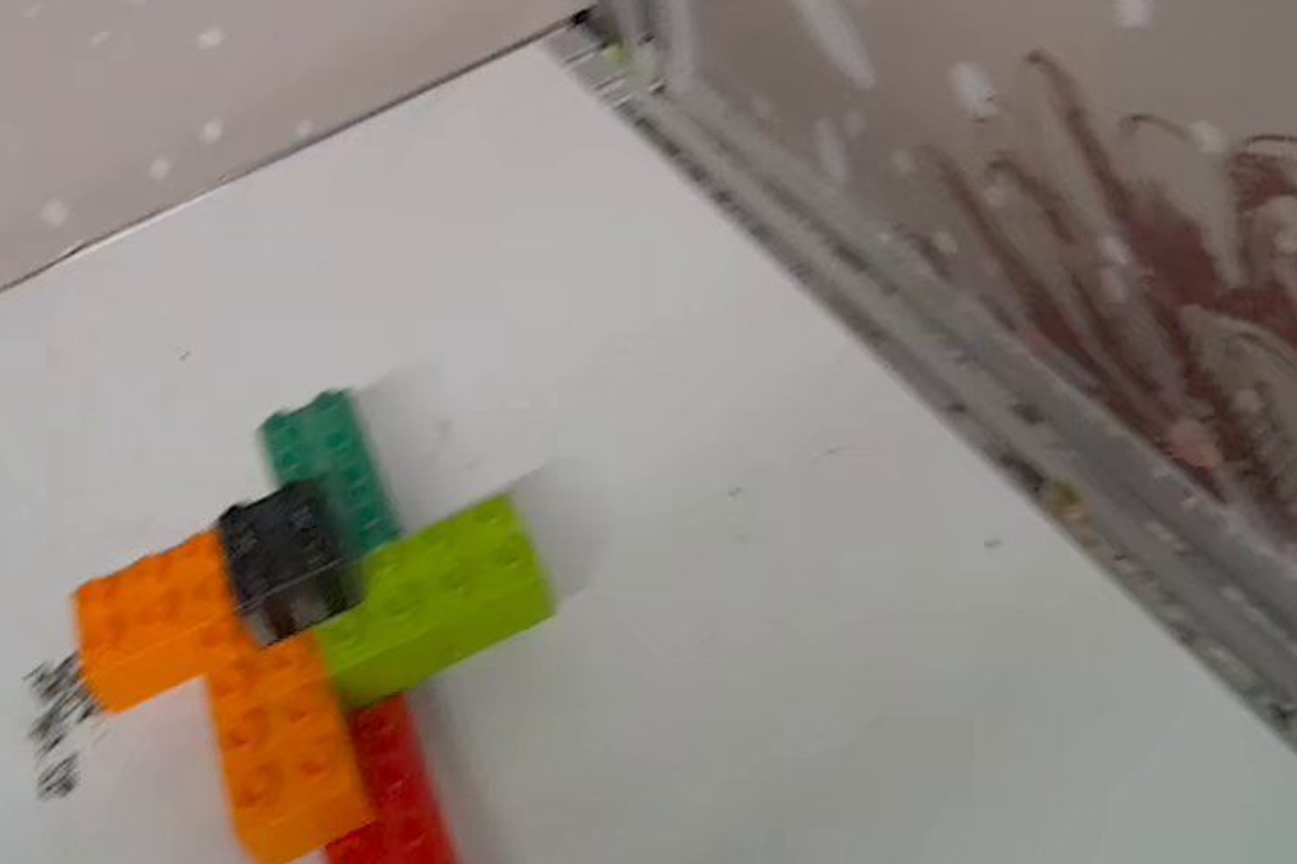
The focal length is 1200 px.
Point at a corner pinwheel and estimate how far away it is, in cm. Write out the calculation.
Position in the image: (313, 681)
Edge pixels: (230, 816), (527, 533)
Size in pixels = sqrt((527 - 230)**2 + (816 - 533)**2) = 410 px
Real size ~ 10.2 cm
Depth = focal length * real size / size in pixels = 1200 * 10.2 / 410 = 29.9 cm
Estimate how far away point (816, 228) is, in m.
0.506
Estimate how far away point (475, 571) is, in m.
0.332
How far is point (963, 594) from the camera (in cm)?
34.5
